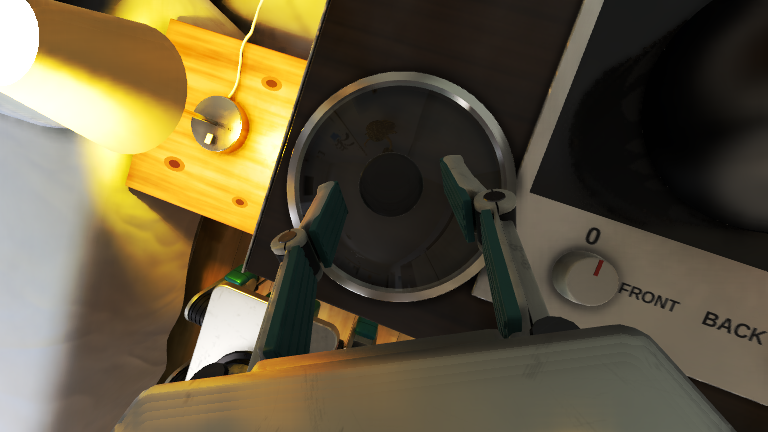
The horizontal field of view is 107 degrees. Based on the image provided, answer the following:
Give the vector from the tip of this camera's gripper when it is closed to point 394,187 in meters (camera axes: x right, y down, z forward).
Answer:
(0.002, -0.007, 0.006)

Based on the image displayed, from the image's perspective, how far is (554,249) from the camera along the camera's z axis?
0.218 meters

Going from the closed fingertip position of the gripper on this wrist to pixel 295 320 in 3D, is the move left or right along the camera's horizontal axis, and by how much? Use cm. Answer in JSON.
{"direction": "left", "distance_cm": 3.5}

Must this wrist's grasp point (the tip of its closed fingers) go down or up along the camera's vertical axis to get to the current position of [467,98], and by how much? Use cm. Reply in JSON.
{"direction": "up", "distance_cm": 7.7}

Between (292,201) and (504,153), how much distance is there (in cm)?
16.8

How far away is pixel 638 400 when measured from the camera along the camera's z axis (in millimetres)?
38

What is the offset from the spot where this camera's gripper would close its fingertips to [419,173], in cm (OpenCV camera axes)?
(1.7, -1.6, 0.6)

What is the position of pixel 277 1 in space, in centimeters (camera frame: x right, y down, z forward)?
(-26.7, -53.8, 72.4)

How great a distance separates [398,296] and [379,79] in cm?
16.9

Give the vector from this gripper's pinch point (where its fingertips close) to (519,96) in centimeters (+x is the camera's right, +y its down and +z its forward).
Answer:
(9.9, -8.1, 5.0)

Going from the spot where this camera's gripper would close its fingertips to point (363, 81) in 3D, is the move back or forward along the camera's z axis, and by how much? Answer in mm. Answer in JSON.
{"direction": "forward", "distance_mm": 52}

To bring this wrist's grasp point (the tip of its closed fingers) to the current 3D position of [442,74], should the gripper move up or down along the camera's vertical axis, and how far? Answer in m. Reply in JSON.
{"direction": "up", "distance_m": 0.101}

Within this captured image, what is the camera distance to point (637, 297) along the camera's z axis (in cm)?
21.2

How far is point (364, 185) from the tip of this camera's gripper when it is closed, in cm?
2.1

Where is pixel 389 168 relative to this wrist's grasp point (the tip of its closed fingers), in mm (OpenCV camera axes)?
(-1, -19, 6)

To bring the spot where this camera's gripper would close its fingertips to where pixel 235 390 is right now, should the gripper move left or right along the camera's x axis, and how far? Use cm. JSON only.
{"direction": "left", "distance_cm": 3.2}

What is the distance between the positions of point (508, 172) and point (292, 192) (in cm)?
16.8

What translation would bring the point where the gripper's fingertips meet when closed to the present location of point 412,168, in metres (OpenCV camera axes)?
(0.013, -0.019, 0.005)

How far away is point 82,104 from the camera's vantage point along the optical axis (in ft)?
1.126

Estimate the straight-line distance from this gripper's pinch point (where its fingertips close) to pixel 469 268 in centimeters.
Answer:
9.1
